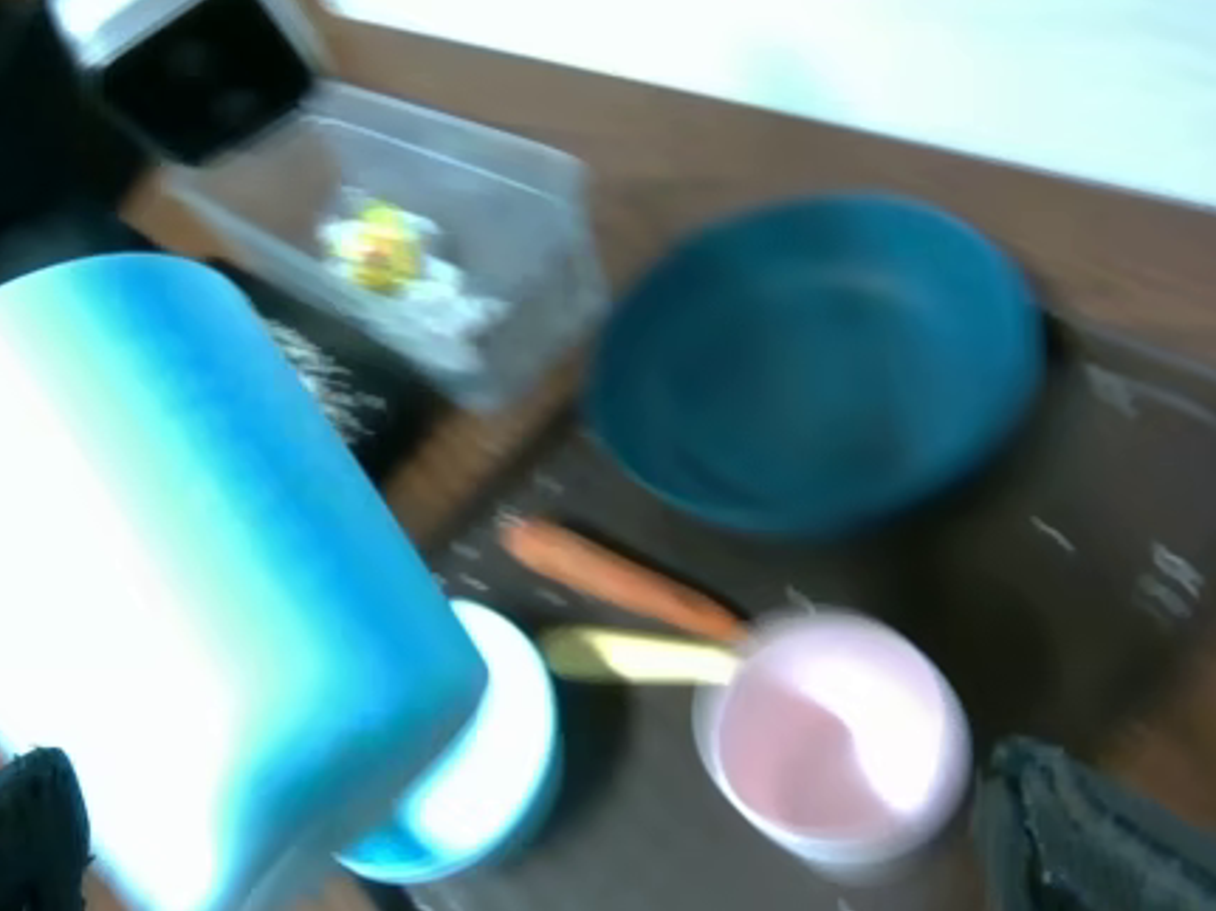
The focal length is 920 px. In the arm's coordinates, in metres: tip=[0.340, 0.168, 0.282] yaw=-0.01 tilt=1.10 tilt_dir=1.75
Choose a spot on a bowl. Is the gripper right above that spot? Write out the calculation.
Bowl: pixel (475, 805)
Where the gripper would land: below the image
Offset right in the image ≈ -0.117 m
Offset up in the image ≈ 0.092 m
Image right, in the arm's axes = (cos(yaw), sin(yaw)) = (cos(-0.01), sin(-0.01)) = (1.000, -0.010)
Image up, in the arm's axes = (-sin(yaw), cos(yaw)) = (0.010, 1.000)
Move = offset right × image right + offset up × image up = -0.117 × (1.000, -0.010) + 0.092 × (0.010, 1.000) = (-0.116, 0.093) m
Target = tip + move = (0.340, 0.168) + (-0.116, 0.093) = (0.224, 0.261) m
Distance to move = √((-0.116)² + 0.093²) = 0.149 m
Lined up (within 0.02 m)? 0.149 ≥ 0.02, so no
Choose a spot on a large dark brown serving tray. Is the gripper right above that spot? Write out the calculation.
Large dark brown serving tray: pixel (1059, 576)
Where the gripper would land: below the image
Offset right in the image ≈ 0.127 m
Offset up in the image ≈ 0.166 m
Image right, in the arm's axes = (cos(yaw), sin(yaw)) = (cos(-0.01), sin(-0.01)) = (1.000, -0.010)
Image up, in the arm's axes = (-sin(yaw), cos(yaw)) = (0.010, 1.000)
Move = offset right × image right + offset up × image up = 0.127 × (1.000, -0.010) + 0.166 × (0.010, 1.000) = (0.129, 0.165) m
Target = tip + move = (0.340, 0.168) + (0.129, 0.165) = (0.469, 0.333) m
Distance to move = √(0.129² + 0.165²) = 0.209 m
Lined up (within 0.02 m)? 0.209 ≥ 0.02, so no
